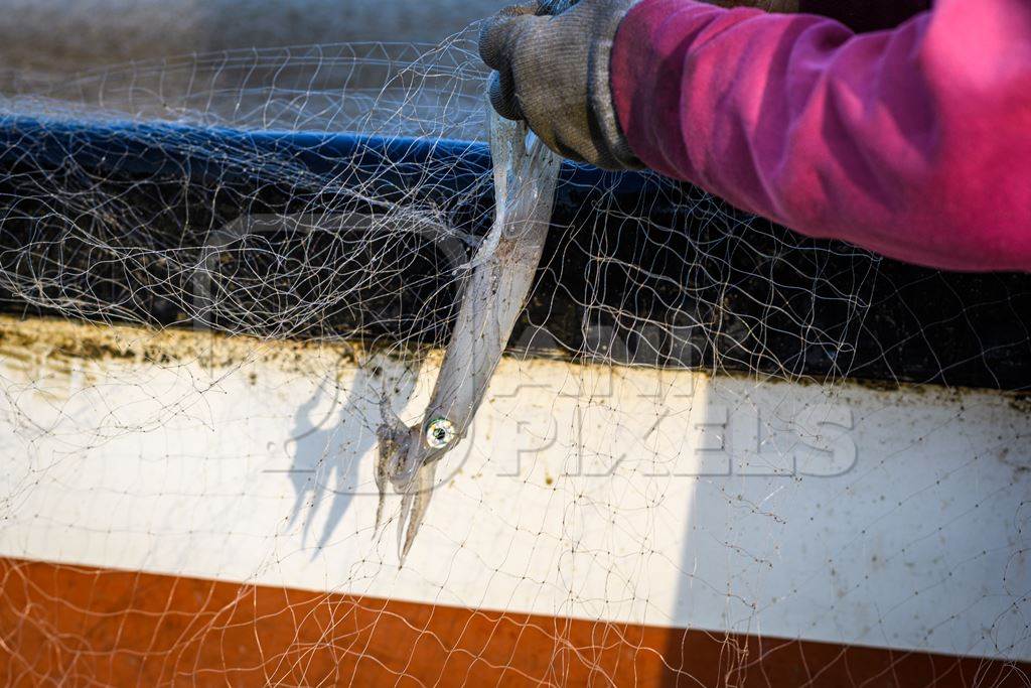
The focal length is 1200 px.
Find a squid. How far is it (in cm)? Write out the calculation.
Position in the image: (474, 324)
Edges: (400, 562), (540, 141)
Span in pixels = √((540 − 400)² + (562 − 141)²) = 444 px
True span ≈ 27.0 cm
Depth = focal length × true span / span in pixels = 1200 × 27.0 / 444 = 73.0 cm
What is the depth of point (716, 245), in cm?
79.7
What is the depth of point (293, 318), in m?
0.837
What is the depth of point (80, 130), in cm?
88.5
